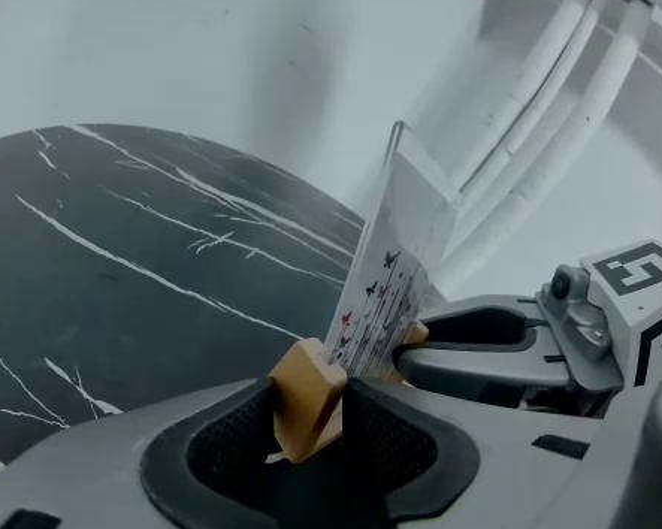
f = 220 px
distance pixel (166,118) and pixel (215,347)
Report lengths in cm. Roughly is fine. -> 40 cm
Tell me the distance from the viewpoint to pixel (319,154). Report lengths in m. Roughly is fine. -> 0.59 m
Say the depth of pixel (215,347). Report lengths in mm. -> 123 mm
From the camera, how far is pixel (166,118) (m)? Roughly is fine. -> 0.29 m
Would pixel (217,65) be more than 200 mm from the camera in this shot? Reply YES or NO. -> YES
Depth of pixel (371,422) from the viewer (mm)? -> 85 mm
